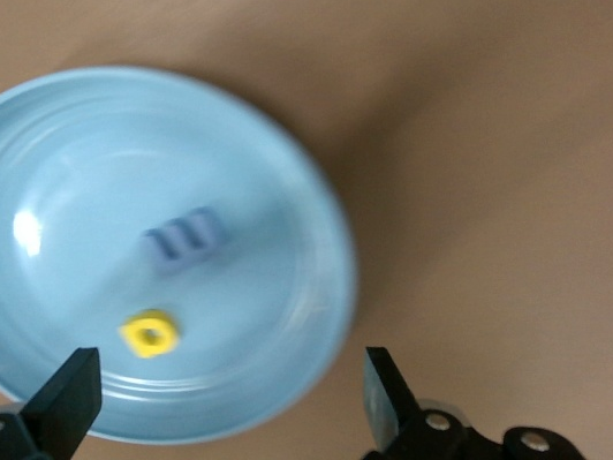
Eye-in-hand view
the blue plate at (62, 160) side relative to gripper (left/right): left
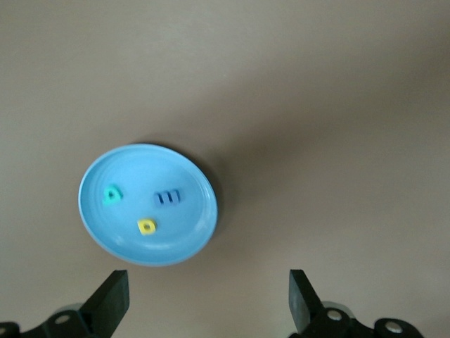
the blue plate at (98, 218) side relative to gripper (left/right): left
